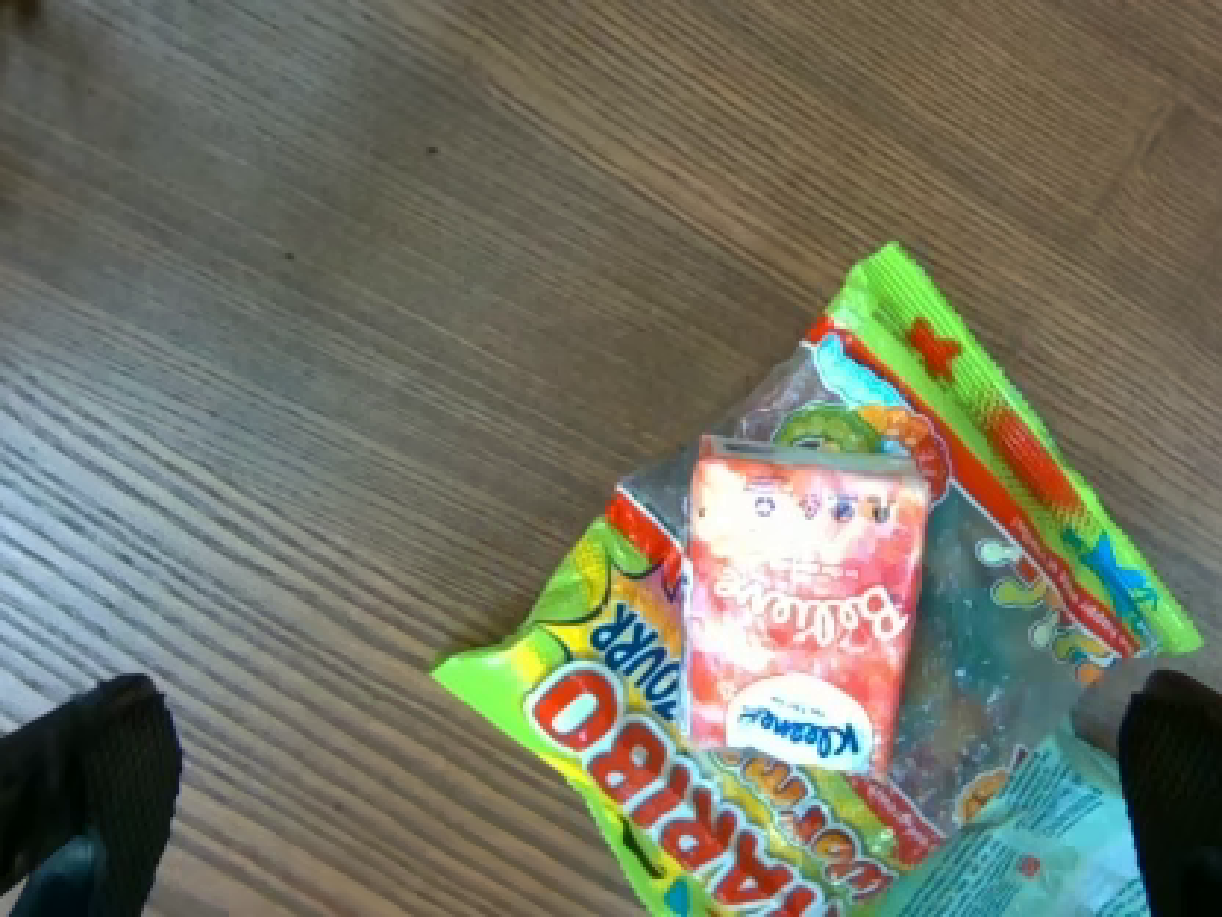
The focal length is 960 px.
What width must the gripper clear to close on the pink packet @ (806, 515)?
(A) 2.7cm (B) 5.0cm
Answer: B
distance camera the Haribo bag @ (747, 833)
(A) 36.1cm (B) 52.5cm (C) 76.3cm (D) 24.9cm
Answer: D
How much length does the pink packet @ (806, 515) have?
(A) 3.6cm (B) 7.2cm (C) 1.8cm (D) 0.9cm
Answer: B
